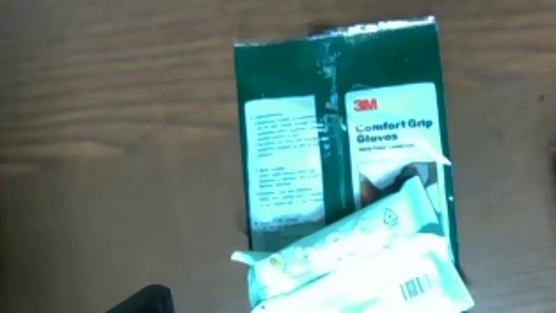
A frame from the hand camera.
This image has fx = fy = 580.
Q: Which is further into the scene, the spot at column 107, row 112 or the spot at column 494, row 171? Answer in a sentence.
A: Between the spot at column 107, row 112 and the spot at column 494, row 171, the more distant from the lens is the spot at column 107, row 112.
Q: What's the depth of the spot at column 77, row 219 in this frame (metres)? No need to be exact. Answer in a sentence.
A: The z-distance from the camera to the spot at column 77, row 219 is 0.42 metres.
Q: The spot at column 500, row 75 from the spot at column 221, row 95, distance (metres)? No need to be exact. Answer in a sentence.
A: A string stretched from the spot at column 500, row 75 to the spot at column 221, row 95 would measure 0.19 metres.
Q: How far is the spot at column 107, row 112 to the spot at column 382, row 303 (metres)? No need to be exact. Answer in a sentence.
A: The segment joining the spot at column 107, row 112 and the spot at column 382, row 303 has a length of 0.23 metres.
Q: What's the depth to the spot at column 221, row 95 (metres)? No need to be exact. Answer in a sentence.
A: Measured from the camera, the spot at column 221, row 95 is 0.41 metres away.
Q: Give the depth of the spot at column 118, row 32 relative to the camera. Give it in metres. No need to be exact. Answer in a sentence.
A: The z-distance from the camera to the spot at column 118, row 32 is 0.43 metres.
